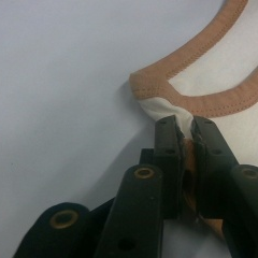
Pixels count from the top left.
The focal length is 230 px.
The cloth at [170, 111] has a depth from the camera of 0.095 m.
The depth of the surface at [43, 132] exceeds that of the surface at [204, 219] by 0.030 m.
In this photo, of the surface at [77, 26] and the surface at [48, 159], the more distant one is the surface at [77, 26].
